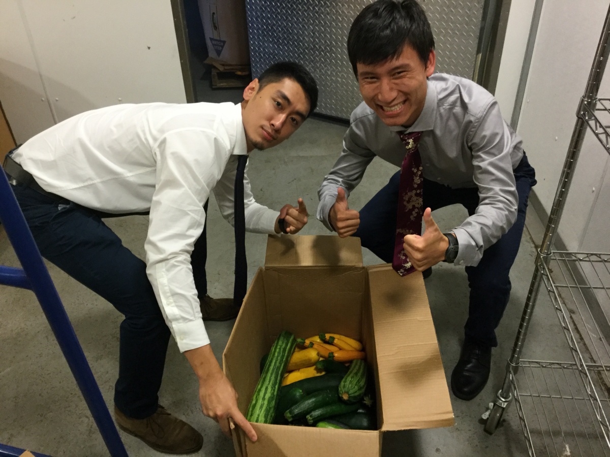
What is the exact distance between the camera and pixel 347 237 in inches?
54.6

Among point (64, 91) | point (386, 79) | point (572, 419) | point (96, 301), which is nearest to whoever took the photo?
point (386, 79)

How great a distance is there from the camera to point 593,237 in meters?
1.80

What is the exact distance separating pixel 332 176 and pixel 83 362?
0.99 meters

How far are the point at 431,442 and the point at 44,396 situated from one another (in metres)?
1.32

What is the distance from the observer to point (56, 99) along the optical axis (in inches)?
102

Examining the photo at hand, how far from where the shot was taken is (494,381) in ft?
5.26

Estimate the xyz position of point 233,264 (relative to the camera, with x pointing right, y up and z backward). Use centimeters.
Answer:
(-34, -17, -215)

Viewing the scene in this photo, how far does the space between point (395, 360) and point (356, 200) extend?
1543 mm

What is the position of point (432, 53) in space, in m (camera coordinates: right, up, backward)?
(0.35, 0.48, -1.25)

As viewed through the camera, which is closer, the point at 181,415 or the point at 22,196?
the point at 22,196

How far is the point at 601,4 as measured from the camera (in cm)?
177

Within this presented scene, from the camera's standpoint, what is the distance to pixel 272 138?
1309mm

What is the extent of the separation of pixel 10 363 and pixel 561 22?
275 centimetres

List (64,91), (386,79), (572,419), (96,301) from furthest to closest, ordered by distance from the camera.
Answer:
(64,91) → (96,301) → (572,419) → (386,79)

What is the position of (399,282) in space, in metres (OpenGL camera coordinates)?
(0.26, -0.15, -1.25)

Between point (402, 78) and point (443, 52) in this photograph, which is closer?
point (402, 78)

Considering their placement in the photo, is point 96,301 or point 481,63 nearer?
point 96,301

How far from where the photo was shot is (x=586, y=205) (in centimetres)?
187

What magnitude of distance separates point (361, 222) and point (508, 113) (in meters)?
1.58

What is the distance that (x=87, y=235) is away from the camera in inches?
48.4

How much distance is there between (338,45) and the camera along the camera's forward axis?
3123 mm

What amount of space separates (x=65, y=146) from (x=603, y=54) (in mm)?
1297
